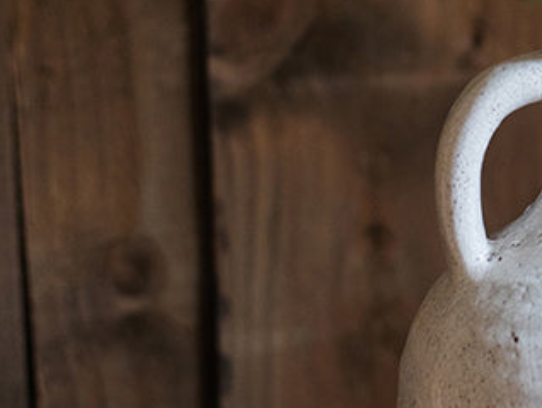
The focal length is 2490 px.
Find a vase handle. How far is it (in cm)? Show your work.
Pixel: (478, 139)
Endpoints: (447, 253), (530, 55)
Size in pixels = sqrt((530 - 447)**2 + (253 - 55)**2) = 215 px
Real size ~ 8.5 cm
Depth = focal length * real size / size in pixels = 2490 * 8.5 / 215 = 98.4 cm
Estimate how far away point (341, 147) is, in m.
1.321
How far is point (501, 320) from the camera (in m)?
0.973
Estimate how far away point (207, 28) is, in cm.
127.1
